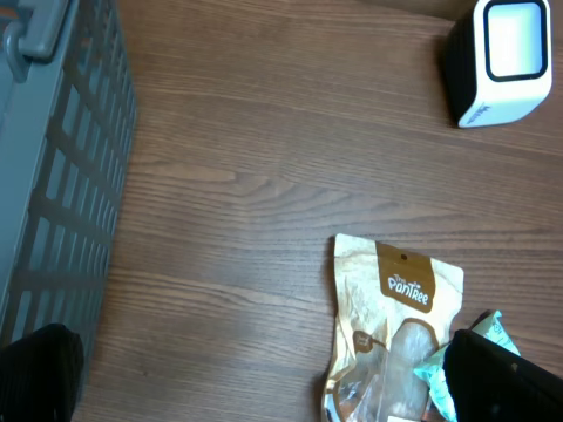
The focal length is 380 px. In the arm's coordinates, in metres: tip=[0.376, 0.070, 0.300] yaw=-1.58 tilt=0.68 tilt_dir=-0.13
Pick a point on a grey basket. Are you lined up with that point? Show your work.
Grey basket: at (35, 142)
Going straight down, the gripper lands at: (228, 309)
Gap right in the picture: about -0.082 m
Gap up in the picture: about 0.069 m
Picture right, in the arm's axes = (cos(yaw), sin(yaw)) = (cos(-1.58), sin(-1.58)) = (-0.009, -1.000)
Picture up, in the arm's axes = (-sin(yaw), cos(yaw)) = (1.000, -0.009)
Move = gap right * picture right + gap up * picture up = -0.082 * (-0.009, -1.000) + 0.069 * (1.000, -0.009) = (0.070, 0.081) m
New position = tip + move = (0.376, 0.070) + (0.070, 0.081) = (0.446, 0.151) m
Length of the move = sqrt(0.070^2 + 0.081^2) = 0.107 m
Lined up (within 0.02 m)? 0.107 >= 0.02, so no
